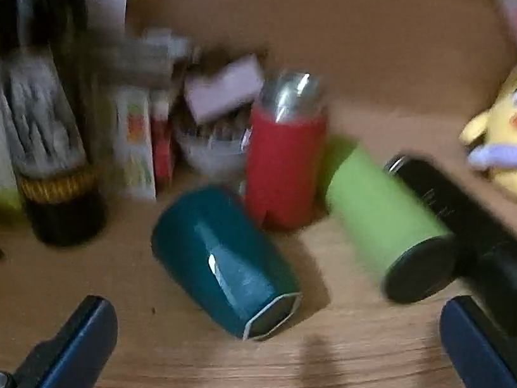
Relative to the upright red flask at [286, 158], where is the faceted teal cup at [231, 261] along the camera's left/right, up/down and forward/back axes?
0.034 meters to the left, 0.066 meters down, 0.074 meters back
Check this for me: is the upright red flask narrower than 0.031 meters?
no
Does the faceted teal cup have a width larger than 0.082 meters?
no
